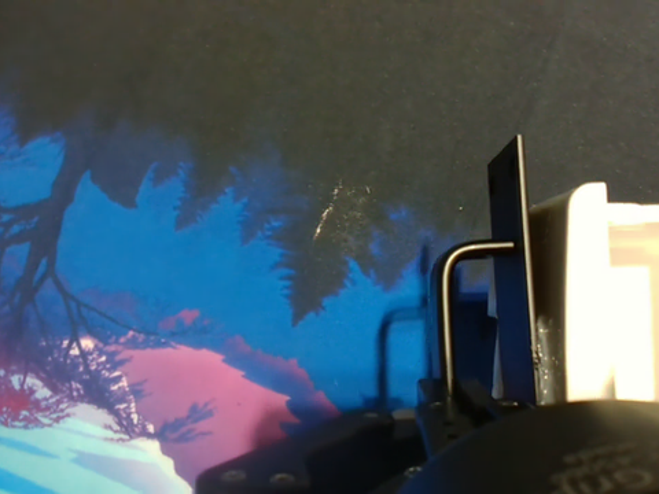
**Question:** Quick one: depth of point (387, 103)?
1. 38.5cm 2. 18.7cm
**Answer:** 1

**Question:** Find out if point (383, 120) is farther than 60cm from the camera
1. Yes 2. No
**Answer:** 2

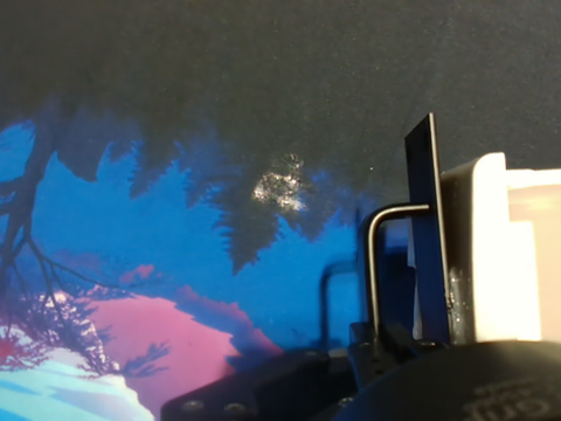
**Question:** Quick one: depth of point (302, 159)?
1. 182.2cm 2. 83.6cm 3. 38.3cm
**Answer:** 3

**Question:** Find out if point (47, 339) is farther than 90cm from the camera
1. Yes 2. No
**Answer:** 2

